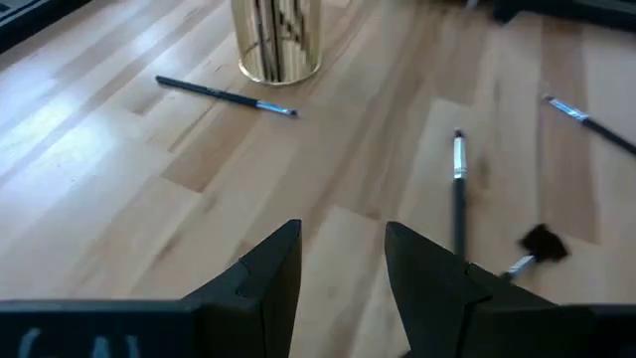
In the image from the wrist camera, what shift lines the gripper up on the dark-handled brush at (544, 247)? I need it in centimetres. 13.7 cm to the right and 5.7 cm down, roughly.
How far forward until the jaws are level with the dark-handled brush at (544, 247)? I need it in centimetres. I'd say 8.7 cm.
